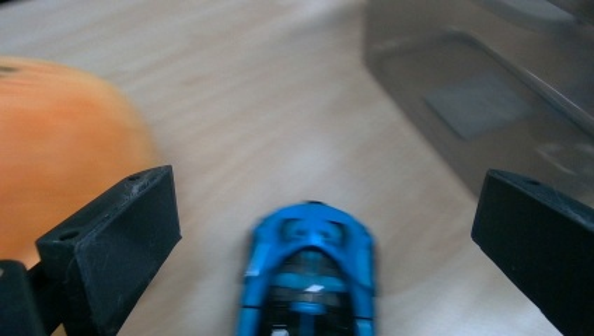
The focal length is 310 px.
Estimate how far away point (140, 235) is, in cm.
6.9
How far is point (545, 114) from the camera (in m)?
0.24
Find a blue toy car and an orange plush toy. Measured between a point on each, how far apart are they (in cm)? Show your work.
Blue toy car: pixel (310, 283), depth ≈ 14.5 cm
Orange plush toy: pixel (77, 143), depth ≈ 13.2 cm
Difference in the image plane ≈ 12.2 cm
Depth difference = 14.5 − 13.2 = 1.3 cm
Distance = √(difference in the image plane² + depth difference²) = √(12.2² + 1.3²) = 12.3 cm
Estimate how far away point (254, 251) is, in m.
0.16
